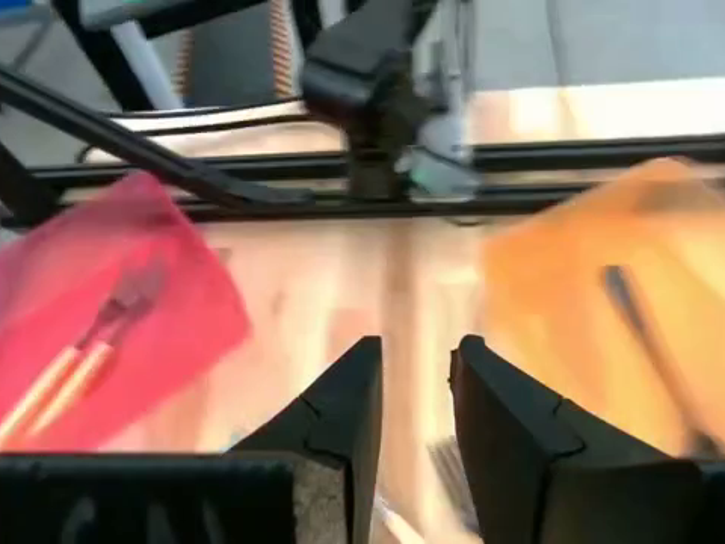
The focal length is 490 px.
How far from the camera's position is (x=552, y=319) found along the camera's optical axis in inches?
15.69

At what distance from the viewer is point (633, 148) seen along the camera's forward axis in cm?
45.9

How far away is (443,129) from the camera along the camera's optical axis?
1.610ft

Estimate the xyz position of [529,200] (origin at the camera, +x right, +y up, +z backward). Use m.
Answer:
(0.153, 0.066, -0.446)

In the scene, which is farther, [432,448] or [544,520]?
[432,448]

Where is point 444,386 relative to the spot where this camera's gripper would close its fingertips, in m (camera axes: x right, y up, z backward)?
(0.053, -0.070, -0.270)

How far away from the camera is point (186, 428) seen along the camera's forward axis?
383mm

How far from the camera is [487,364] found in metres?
0.088

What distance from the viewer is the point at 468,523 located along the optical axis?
0.322 m

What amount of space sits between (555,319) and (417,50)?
0.239 metres

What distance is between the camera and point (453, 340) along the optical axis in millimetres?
399

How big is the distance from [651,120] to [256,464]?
1.880 feet

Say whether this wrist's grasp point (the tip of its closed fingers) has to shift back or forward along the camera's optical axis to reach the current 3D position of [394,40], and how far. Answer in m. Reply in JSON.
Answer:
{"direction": "forward", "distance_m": 0.242}

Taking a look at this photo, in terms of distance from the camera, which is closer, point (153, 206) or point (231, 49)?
point (153, 206)

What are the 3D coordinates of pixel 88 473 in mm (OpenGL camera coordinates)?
(-19, -14, -34)

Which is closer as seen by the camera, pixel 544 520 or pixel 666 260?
pixel 544 520

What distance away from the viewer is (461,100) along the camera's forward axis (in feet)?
1.687

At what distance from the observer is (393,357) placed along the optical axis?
397 mm

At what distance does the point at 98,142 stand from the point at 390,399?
1.065 ft

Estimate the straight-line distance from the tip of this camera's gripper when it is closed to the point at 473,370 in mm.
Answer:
23

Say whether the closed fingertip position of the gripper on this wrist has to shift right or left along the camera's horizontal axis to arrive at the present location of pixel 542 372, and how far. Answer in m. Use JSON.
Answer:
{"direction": "right", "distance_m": 0.128}

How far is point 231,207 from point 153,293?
11.0 centimetres

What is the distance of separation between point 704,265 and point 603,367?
137 mm

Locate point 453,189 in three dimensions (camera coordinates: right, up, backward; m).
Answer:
(0.084, 0.076, -0.450)

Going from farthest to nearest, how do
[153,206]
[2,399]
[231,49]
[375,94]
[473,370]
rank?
[231,49]
[153,206]
[2,399]
[375,94]
[473,370]

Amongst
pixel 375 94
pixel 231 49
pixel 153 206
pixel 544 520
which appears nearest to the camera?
pixel 544 520

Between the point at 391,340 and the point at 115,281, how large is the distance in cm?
27.9
